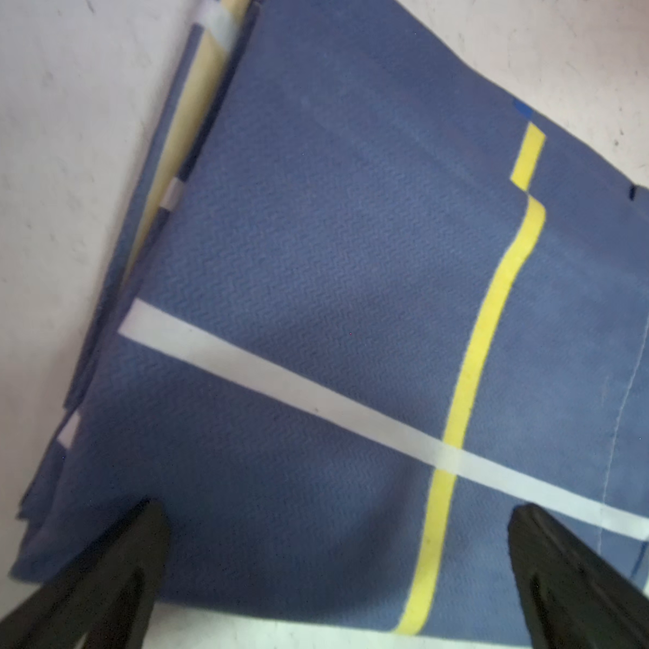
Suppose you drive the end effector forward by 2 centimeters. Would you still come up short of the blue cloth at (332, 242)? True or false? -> true
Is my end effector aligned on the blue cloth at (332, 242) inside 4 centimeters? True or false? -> false
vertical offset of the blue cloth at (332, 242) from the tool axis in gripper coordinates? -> 5.9 centimeters up
